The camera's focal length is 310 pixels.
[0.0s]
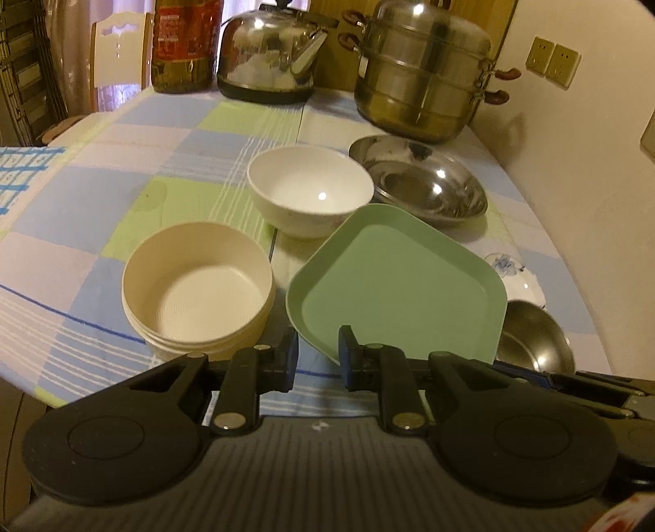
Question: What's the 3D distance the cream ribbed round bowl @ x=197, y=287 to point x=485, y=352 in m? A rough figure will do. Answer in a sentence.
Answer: It's about 0.24m.

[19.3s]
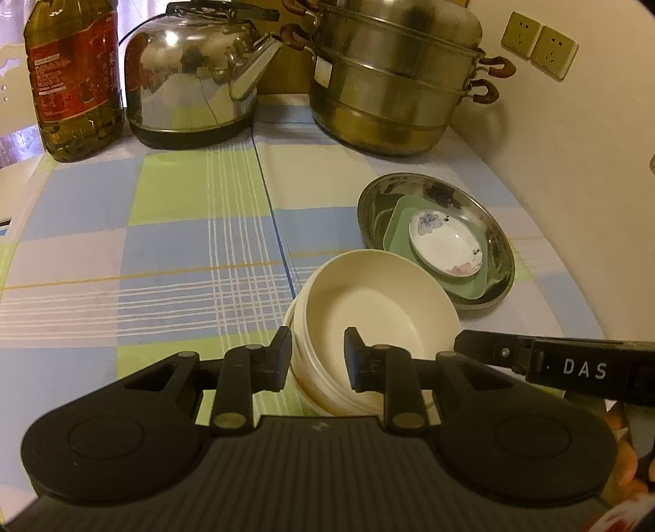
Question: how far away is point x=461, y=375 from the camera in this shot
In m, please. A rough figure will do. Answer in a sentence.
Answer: I'd estimate 0.08m.

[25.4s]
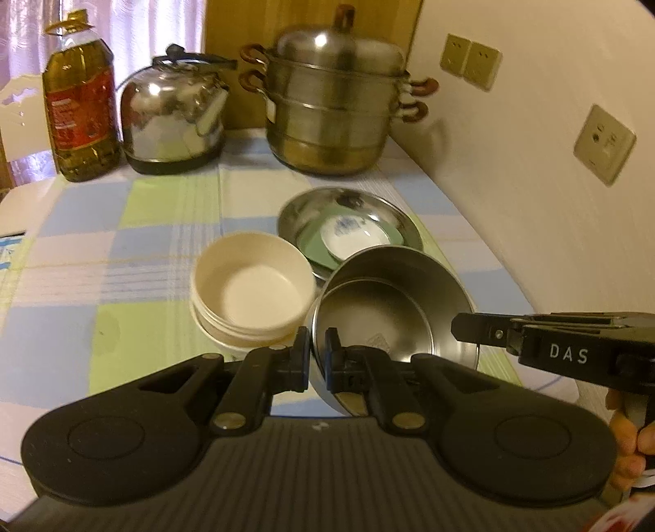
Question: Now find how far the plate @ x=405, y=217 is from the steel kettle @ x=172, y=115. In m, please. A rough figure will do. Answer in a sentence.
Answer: It's about 0.46m.

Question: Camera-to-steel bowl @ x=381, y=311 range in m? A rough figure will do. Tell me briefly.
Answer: Around 0.21m.

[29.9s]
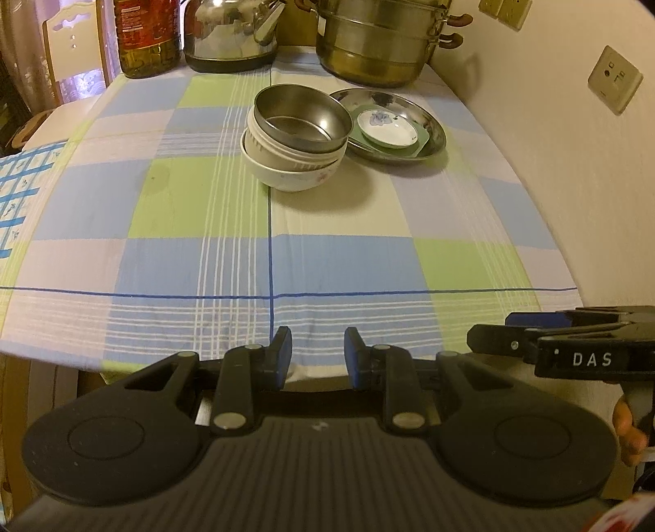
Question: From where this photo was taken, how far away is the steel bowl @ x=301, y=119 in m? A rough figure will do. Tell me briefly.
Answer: Looks like 0.37m.

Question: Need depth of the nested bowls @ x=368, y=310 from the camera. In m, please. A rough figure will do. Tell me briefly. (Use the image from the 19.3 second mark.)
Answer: 0.21m or so.

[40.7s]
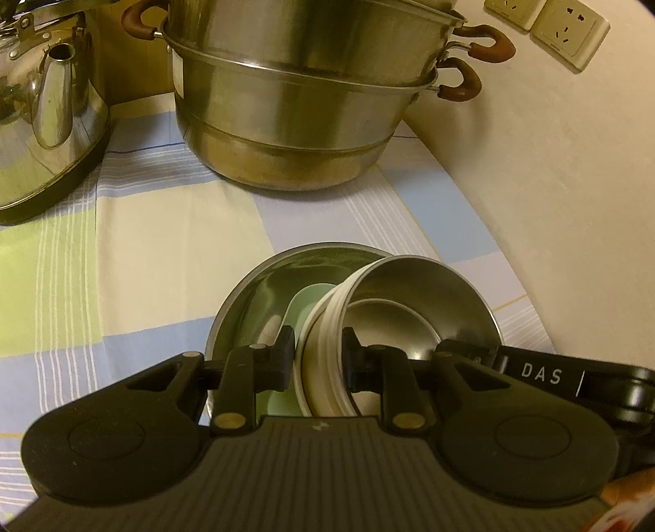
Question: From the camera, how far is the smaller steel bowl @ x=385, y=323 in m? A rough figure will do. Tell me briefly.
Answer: Roughly 0.19m.

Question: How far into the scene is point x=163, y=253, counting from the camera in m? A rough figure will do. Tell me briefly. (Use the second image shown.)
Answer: Looks like 0.30m.

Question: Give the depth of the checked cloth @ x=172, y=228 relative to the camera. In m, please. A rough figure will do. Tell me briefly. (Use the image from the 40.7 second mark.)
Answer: Maybe 0.27m.

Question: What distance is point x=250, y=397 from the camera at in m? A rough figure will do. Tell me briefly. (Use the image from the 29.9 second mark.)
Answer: Estimated at 0.07m.

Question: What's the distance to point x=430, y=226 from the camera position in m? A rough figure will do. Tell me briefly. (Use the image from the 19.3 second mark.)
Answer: 0.38m, roughly.

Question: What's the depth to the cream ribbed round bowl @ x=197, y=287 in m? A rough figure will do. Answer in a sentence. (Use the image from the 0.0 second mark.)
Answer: I'd estimate 0.26m.

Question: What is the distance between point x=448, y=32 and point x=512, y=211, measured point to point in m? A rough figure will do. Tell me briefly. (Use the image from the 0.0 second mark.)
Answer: Looks like 0.35m.

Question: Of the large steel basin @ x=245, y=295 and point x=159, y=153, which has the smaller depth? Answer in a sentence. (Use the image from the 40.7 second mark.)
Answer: That's the large steel basin @ x=245, y=295.

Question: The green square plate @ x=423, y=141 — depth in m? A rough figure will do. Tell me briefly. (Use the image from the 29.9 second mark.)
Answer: Somewhere near 0.48m.

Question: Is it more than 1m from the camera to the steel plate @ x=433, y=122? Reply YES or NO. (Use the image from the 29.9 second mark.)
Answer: NO

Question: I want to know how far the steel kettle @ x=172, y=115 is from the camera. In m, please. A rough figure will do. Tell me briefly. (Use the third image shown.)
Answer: Approximately 0.47m.

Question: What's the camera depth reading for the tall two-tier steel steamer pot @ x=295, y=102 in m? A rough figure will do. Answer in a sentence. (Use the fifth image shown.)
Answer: Its depth is about 0.21m.

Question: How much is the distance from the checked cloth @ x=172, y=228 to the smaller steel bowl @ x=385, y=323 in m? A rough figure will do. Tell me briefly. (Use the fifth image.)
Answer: About 0.21m.

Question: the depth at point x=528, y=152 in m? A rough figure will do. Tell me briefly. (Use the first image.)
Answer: Estimated at 0.52m.

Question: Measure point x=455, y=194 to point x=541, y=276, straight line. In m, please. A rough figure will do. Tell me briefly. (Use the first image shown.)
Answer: Roughly 0.18m in a straight line.

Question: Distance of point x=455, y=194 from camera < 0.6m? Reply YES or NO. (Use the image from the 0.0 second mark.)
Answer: YES

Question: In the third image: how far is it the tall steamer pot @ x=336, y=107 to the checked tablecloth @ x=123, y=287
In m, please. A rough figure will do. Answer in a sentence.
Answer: It comes to 0.44m.

